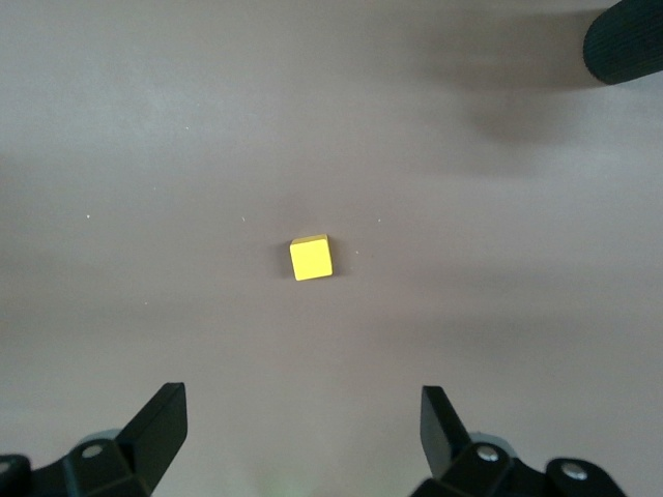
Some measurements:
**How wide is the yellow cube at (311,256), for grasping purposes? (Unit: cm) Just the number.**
5.3

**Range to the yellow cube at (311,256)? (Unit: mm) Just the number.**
530

